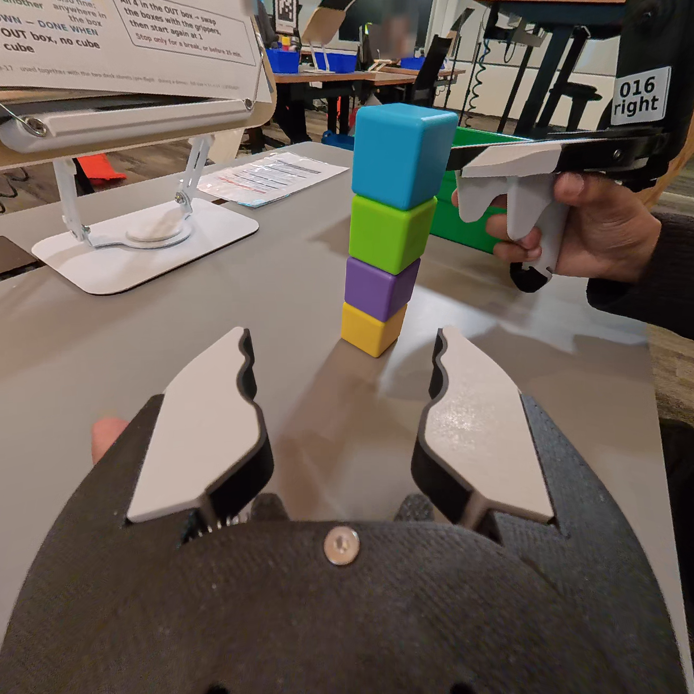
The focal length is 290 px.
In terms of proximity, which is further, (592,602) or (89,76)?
(89,76)

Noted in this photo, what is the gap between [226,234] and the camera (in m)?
0.39

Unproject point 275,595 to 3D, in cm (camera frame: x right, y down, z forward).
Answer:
(-1.1, 3.8, 4.4)

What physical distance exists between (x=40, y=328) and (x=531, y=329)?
1.513ft

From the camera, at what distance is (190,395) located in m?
0.09

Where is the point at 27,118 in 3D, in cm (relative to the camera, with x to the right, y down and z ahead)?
(-20.6, -14.7, 18.8)

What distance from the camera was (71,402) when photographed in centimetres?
21.0

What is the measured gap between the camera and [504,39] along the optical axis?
1.41 m

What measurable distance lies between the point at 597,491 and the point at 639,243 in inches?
10.83

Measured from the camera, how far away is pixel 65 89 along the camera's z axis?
0.20 m

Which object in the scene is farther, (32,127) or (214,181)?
(214,181)

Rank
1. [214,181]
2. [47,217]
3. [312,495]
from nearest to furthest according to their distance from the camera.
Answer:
[312,495] → [47,217] → [214,181]

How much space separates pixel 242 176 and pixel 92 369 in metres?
0.48

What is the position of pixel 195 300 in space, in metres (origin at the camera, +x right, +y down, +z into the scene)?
(-0.155, -0.047, 0.298)

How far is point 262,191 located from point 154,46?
0.28m

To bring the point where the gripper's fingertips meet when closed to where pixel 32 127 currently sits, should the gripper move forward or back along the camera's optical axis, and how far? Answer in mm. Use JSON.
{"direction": "forward", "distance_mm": 48}

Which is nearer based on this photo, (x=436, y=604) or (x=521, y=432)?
(x=436, y=604)

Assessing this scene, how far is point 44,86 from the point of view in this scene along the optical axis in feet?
0.63

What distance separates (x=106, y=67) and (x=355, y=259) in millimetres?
234

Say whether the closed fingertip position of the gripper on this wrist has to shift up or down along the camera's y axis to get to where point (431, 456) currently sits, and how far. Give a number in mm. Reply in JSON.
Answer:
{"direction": "down", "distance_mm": 36}

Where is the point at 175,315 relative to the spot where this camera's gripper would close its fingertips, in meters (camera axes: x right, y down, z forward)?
(-0.164, -0.021, 0.136)

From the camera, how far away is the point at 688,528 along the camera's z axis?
21.3cm

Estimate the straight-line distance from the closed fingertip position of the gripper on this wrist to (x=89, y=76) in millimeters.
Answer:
268

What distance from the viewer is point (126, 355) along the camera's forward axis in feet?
0.79

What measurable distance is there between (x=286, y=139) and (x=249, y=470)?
4250mm

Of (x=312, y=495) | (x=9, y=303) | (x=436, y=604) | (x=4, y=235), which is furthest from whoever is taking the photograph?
(x=4, y=235)

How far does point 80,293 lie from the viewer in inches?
11.59
